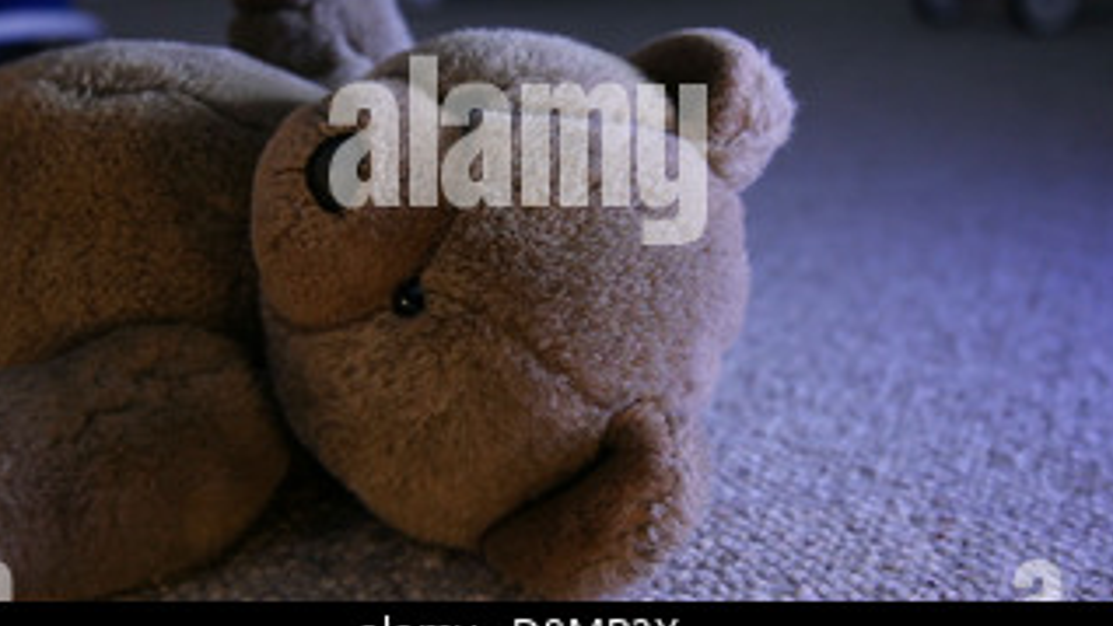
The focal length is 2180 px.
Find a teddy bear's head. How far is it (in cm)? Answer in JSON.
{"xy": [519, 285], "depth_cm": 51.8}
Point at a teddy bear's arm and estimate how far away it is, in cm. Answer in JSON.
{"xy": [43, 473], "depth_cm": 52.1}
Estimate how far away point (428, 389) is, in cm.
52.3
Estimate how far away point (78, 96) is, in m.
0.592
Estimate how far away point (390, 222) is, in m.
0.515
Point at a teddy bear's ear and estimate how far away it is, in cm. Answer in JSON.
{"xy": [610, 512], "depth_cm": 51.2}
